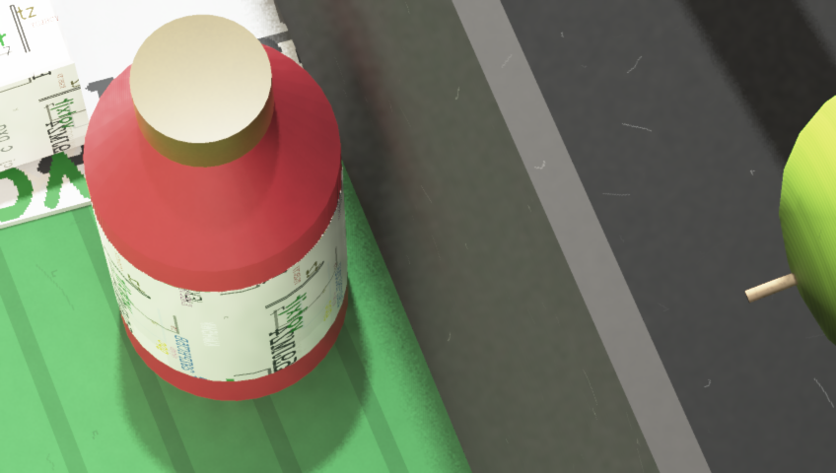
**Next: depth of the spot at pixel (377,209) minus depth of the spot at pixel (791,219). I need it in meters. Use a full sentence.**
The difference in camera distance, the spot at pixel (377,209) minus the spot at pixel (791,219), is 0.151 metres.

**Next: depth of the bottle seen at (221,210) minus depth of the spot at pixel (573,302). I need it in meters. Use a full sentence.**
The difference in camera distance, the bottle seen at (221,210) minus the spot at pixel (573,302), is 0.125 metres.

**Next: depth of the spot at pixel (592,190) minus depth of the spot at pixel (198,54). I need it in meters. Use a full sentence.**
The difference in camera distance, the spot at pixel (592,190) minus the spot at pixel (198,54), is 0.121 metres.

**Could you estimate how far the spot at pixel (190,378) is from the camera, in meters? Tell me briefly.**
The spot at pixel (190,378) sits 0.725 metres from the camera.

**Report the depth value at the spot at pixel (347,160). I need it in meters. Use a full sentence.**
In camera coordinates, the spot at pixel (347,160) has a depth of 0.747 metres.

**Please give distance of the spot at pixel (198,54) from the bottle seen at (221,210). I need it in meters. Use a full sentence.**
The straight-line distance between the spot at pixel (198,54) and the bottle seen at (221,210) is 0.036 metres.

